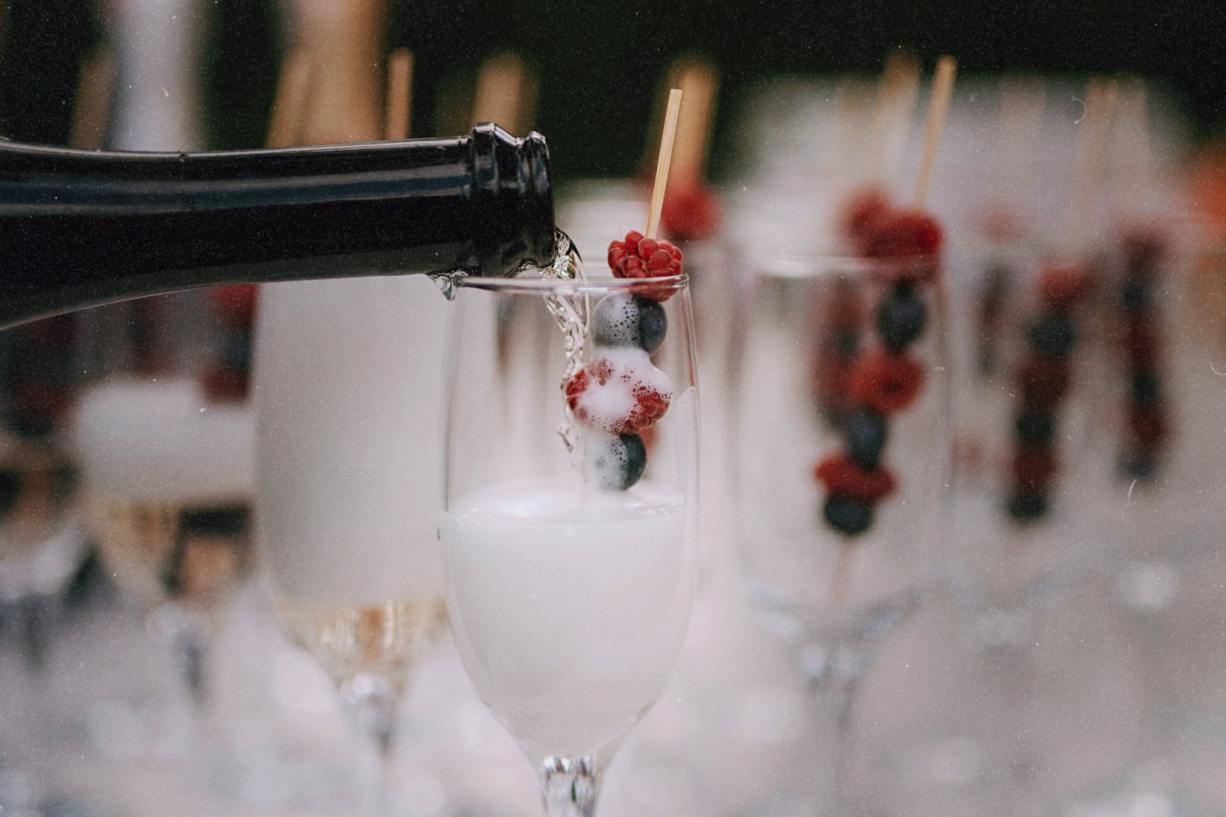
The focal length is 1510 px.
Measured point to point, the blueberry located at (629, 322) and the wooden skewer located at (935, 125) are 134 millimetres apart.
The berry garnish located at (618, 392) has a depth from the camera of 315 millimetres.
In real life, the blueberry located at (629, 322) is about 16 millimetres long.
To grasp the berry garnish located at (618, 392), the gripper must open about 22 millimetres.
